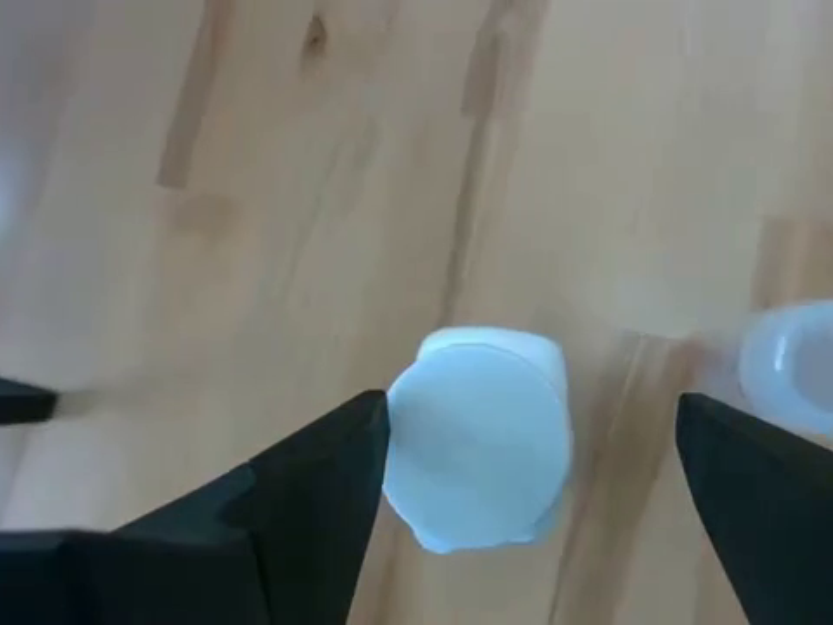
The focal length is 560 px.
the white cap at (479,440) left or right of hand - Left
